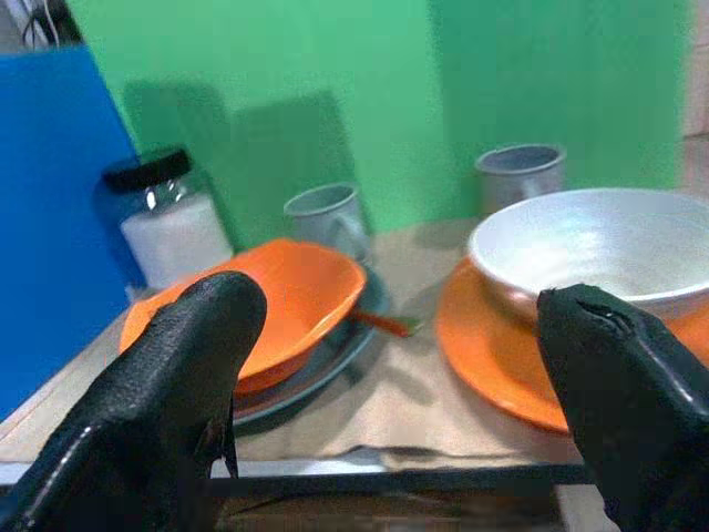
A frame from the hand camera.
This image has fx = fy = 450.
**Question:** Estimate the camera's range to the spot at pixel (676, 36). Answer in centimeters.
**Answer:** 41.7 centimeters.

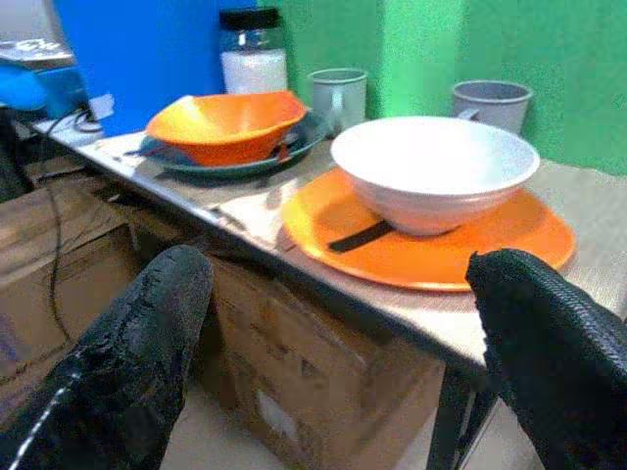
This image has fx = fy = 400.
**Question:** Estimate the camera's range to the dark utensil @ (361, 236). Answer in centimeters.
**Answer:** 33.7 centimeters.

